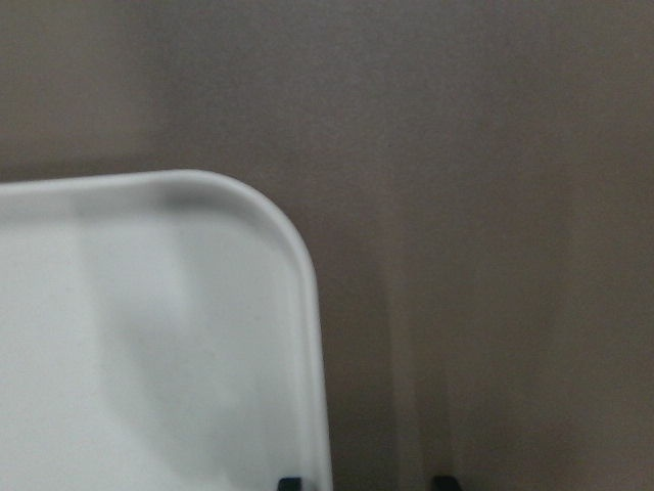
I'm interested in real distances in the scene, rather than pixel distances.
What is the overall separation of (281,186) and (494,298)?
0.07m

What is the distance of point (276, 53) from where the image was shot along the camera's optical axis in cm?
13.2

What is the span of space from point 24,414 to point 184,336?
0.06 meters

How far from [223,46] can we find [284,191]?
1.73 inches

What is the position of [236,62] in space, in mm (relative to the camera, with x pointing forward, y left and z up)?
(133, 26, 51)

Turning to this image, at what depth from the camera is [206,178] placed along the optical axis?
0.434 feet

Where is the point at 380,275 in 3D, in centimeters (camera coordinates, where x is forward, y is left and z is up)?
(13.9, -1.5, -0.9)

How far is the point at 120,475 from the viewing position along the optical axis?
0.15 m

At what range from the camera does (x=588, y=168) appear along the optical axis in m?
0.13

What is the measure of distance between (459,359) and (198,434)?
8.2cm

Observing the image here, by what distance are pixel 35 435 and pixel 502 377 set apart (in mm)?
144

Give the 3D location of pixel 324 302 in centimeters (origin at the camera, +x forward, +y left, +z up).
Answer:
(14.0, 0.1, -1.7)

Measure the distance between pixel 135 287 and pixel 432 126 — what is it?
0.10 metres

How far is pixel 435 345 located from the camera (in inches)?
5.53

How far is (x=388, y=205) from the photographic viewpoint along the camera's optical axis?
5.36 inches

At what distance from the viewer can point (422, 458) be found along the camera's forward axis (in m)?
0.14

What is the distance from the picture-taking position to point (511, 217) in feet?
0.44

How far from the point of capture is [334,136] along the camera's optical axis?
13.4cm
